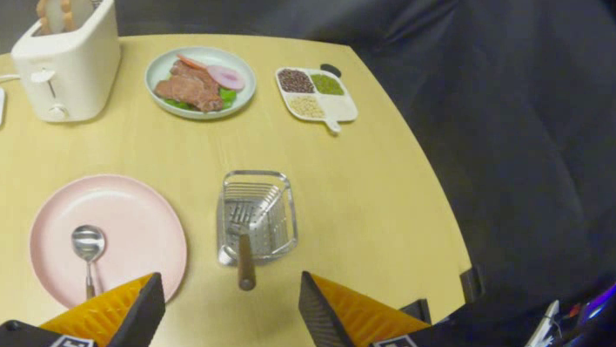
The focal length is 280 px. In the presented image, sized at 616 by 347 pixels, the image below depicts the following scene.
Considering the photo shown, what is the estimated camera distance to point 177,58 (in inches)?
18.91

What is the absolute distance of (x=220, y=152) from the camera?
1.400ft

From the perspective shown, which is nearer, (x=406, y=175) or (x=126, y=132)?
(x=126, y=132)

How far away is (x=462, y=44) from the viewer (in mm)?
769

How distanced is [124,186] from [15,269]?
8.51 inches

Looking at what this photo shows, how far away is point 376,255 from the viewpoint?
0.430 metres

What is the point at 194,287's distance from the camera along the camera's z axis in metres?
0.304

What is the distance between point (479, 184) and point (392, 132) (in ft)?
1.436

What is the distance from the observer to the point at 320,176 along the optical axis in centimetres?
48.0

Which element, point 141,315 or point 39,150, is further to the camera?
point 39,150

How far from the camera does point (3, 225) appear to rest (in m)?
0.209

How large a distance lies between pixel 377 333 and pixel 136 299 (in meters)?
0.102

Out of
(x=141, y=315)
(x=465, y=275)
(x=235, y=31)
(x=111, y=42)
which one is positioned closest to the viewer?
(x=141, y=315)

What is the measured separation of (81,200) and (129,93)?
0.248 meters

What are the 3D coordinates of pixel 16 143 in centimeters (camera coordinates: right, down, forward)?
(-45.3, -5.5, 27.0)

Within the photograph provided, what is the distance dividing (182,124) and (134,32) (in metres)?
0.447

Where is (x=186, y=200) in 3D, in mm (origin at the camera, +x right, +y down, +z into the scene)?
(-164, 44, 361)

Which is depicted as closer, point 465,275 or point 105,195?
point 105,195

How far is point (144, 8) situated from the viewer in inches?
20.42

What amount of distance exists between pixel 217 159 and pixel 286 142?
0.131 metres

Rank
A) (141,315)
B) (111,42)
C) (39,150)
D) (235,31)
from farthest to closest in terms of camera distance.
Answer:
(235,31) → (111,42) → (39,150) → (141,315)

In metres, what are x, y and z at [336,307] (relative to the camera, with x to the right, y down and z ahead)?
(0.015, 0.066, 0.112)

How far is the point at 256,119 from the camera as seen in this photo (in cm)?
49.5
